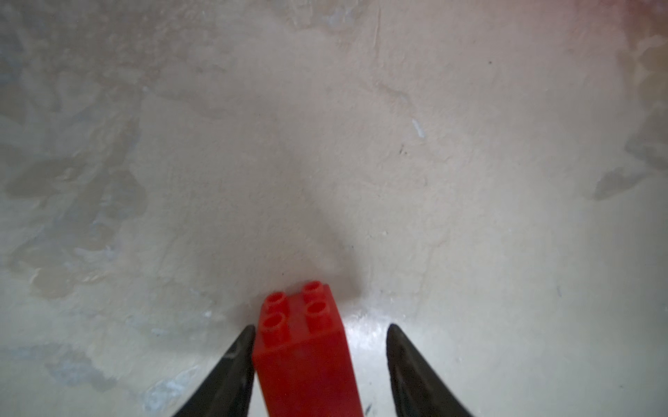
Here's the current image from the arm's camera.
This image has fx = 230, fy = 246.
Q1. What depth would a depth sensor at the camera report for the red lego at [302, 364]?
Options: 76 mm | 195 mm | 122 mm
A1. 76 mm

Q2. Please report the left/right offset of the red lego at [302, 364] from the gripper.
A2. left by 5 mm

